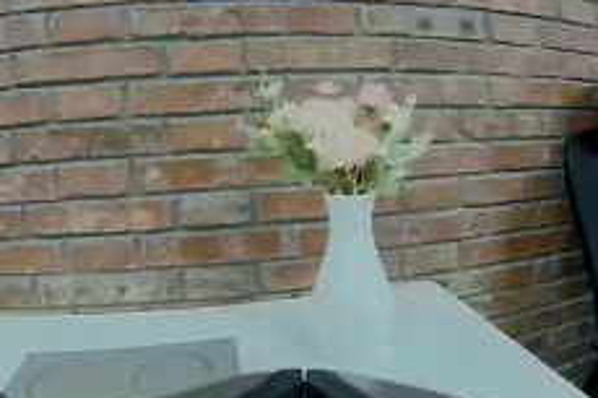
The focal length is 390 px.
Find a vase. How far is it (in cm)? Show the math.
Location: (349, 295)
Endpoints: (315, 284), (388, 284)
Apparent size = 388 - 315 = 73 px
Physical size ≈ 8.3 cm
Distance from the camera = focal length * physical size / apparent size = 390 * 8.3 / 73 = 44.3 cm
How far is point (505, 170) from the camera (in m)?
0.671
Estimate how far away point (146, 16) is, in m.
0.527
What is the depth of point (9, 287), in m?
0.524
